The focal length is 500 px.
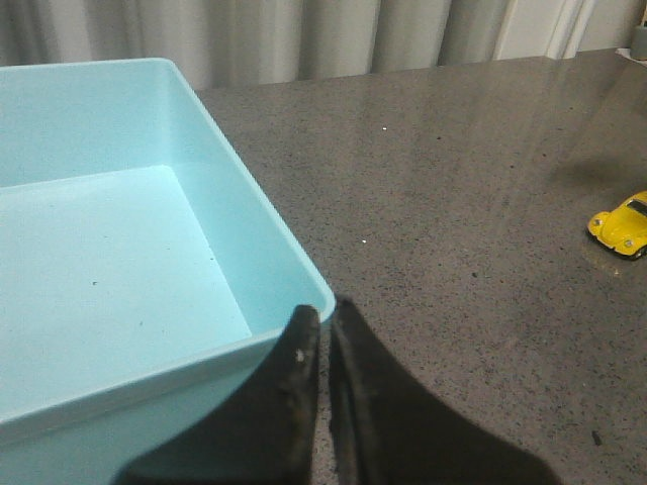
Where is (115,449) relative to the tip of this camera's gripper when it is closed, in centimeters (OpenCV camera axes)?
(-8.1, 5.5, 8.0)

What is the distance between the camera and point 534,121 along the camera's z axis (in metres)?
0.679

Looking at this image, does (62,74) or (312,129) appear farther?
(312,129)

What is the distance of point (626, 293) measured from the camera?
41.0cm

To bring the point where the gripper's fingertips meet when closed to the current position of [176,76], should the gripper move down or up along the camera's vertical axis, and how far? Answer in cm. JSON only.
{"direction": "up", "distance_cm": 14.7}

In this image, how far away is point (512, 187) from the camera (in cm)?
52.9

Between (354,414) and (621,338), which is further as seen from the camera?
(621,338)

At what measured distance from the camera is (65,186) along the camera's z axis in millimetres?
423

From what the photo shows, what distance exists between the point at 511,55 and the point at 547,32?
0.070 m

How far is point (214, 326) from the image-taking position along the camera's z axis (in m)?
0.320

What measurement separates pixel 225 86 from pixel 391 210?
12.63 inches

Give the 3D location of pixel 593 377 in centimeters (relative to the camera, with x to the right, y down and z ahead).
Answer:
(17.9, 10.3, 33.4)

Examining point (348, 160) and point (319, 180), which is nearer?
point (319, 180)

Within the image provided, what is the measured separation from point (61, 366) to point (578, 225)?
0.448 metres

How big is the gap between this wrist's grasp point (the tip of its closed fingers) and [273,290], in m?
0.155

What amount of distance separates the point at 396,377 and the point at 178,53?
610 millimetres

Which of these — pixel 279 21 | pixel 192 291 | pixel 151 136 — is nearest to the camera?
pixel 192 291

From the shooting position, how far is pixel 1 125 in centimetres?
38.7

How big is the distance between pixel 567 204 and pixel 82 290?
1.484 feet

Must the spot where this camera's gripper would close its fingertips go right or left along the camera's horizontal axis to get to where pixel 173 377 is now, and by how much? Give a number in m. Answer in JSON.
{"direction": "left", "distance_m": 0.054}

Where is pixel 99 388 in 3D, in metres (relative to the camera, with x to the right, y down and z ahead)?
(-0.075, 0.056, 0.169)

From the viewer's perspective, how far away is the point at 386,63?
2.467 ft

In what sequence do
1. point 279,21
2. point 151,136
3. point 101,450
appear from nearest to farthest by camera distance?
point 101,450
point 151,136
point 279,21

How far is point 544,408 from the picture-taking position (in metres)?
0.309

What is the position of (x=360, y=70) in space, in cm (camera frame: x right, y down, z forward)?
(5.4, -22.5, 73.9)

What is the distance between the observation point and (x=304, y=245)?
40.7cm

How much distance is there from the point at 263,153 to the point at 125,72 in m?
0.161
